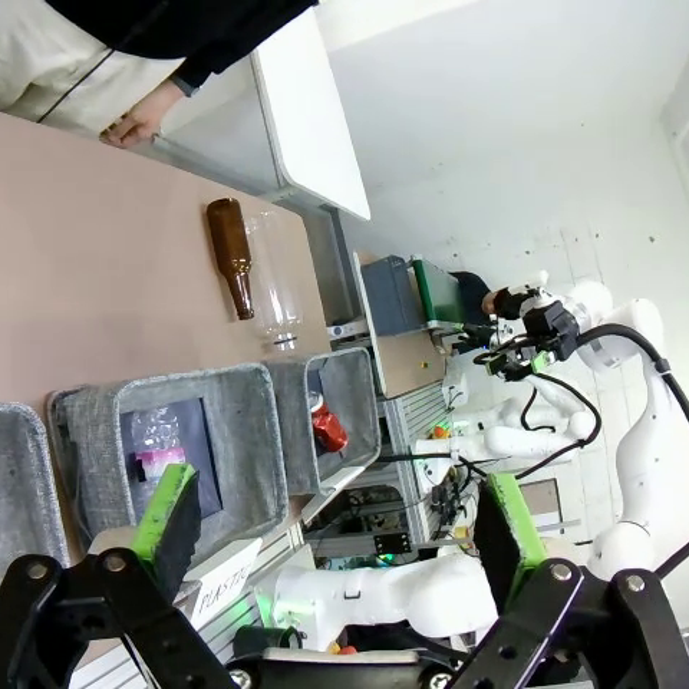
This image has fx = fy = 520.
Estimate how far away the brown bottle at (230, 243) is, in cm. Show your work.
Physical size: about 19.4 cm
Edge pixels: (221, 200), (246, 318)
Apparent size = sqrt((246 - 221)^2 + (318 - 200)^2) = 121 px
Distance from the camera = focal length * physical size / apparent size = 520 * 19.4 / 121 = 83.4 cm
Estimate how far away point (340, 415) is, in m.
1.032
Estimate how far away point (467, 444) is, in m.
2.391
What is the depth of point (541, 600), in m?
0.085
